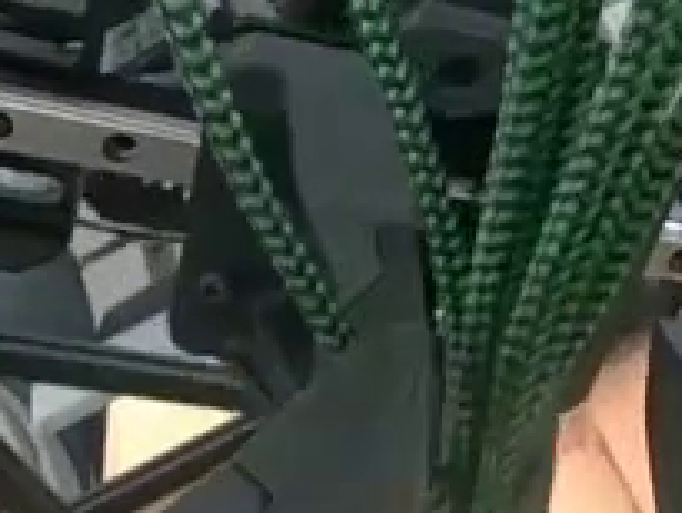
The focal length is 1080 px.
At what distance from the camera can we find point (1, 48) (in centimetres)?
18.4

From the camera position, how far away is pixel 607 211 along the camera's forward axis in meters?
0.104

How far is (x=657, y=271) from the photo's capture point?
7.92 inches

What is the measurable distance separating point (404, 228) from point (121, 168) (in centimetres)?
6.3

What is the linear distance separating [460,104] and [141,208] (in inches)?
2.42

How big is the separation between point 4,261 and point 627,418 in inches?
19.25

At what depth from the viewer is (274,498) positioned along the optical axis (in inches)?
2.73

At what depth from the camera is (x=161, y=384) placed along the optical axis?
643mm

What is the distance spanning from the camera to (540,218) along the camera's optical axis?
10.7 centimetres

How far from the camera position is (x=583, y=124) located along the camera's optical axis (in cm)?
10.1

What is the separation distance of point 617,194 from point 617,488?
51.5 cm

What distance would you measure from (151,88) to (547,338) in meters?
0.102

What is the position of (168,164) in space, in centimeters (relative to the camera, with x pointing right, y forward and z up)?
(-2.9, 18.9, 1.6)

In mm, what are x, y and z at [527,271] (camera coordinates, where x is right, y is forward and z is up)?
(19, 110, -1)

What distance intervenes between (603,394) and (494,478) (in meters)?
0.539

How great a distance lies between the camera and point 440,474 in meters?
0.121

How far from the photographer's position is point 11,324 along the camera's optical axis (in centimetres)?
64.6

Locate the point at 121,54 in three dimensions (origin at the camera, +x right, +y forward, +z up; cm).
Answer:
(-4.0, 19.8, 3.7)
